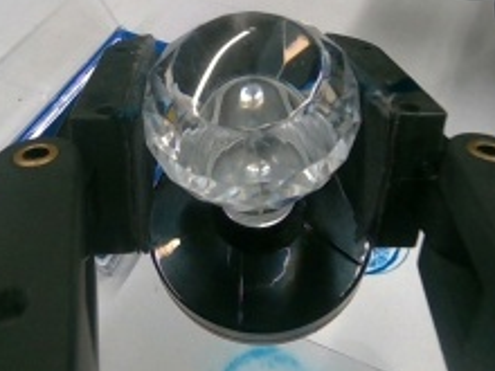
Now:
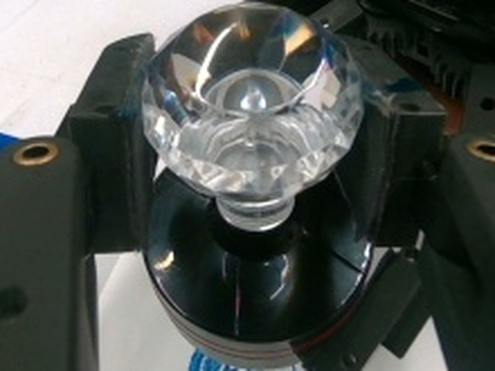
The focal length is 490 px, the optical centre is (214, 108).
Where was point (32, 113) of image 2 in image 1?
[158, 23]
